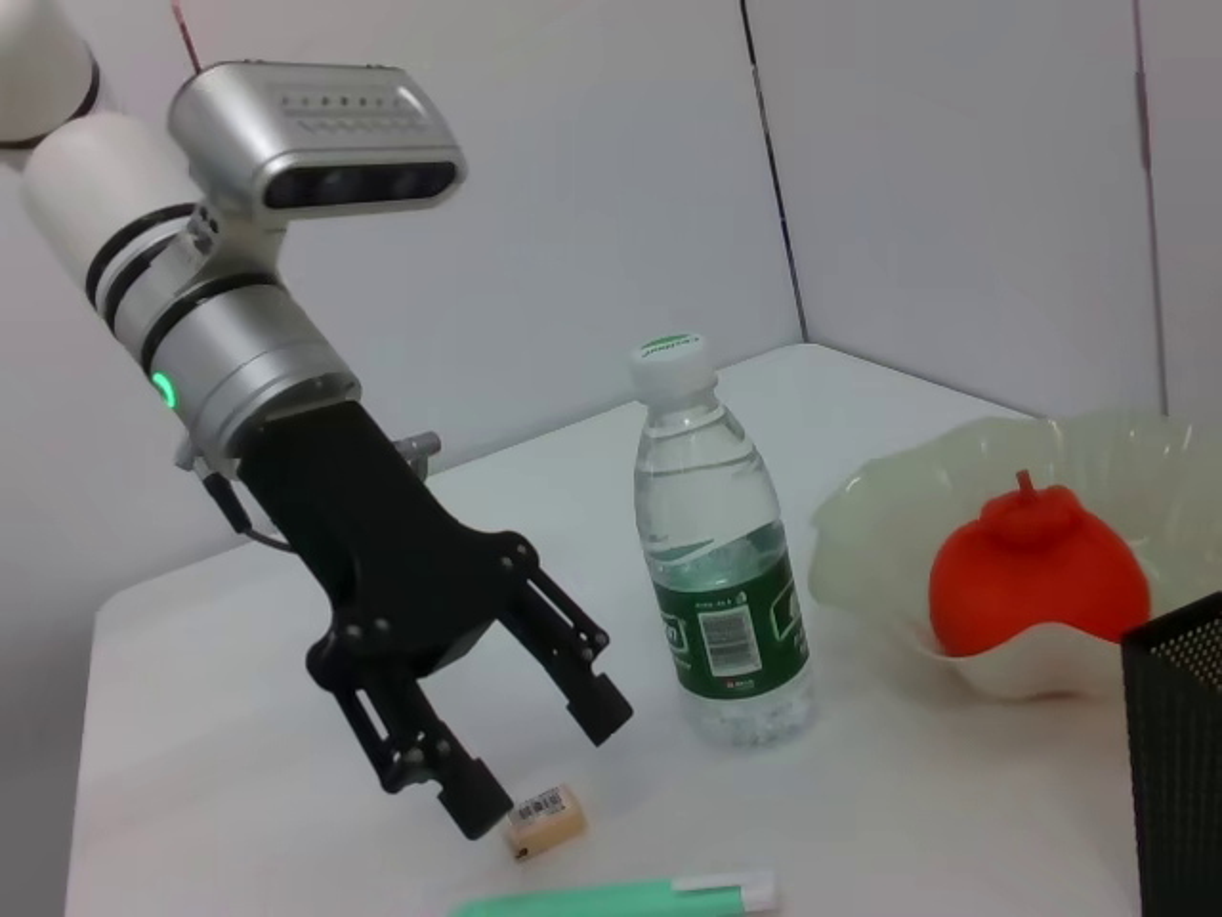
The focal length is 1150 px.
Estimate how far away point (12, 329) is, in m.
0.785
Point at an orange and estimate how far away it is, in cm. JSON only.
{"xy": [1041, 562], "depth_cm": 47.6}
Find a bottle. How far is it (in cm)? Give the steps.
Pixel: (716, 554)
Edge pixels: (666, 336), (760, 744)
Apparent size = √((760 - 666)² + (744 - 336)²) = 419 px
Real size ≈ 18.0 cm
Depth = focal length × real size / apparent size = 1150 × 18.0 / 419 = 49.4 cm
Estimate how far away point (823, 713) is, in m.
0.509
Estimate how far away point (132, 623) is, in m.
0.783
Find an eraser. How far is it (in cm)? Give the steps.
Pixel: (539, 820)
Edge pixels: (507, 839), (579, 804)
Apparent size = √((579 - 507)² + (839 - 804)²) = 80 px
Real size ≈ 3.2 cm
Depth = focal length × real size / apparent size = 1150 × 3.2 / 80 = 46.0 cm
